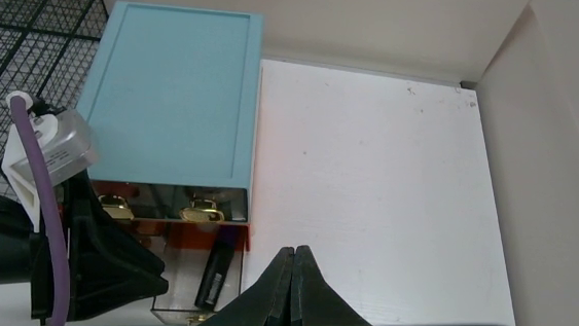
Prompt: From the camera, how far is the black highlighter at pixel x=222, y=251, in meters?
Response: 0.445 meters

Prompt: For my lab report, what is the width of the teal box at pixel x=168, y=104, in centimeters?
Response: 16.3 centimeters

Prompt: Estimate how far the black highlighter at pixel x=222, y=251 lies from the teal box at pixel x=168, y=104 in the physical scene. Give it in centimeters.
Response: 16.4 centimeters

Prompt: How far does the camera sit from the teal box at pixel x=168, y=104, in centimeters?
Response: 38.1 centimeters

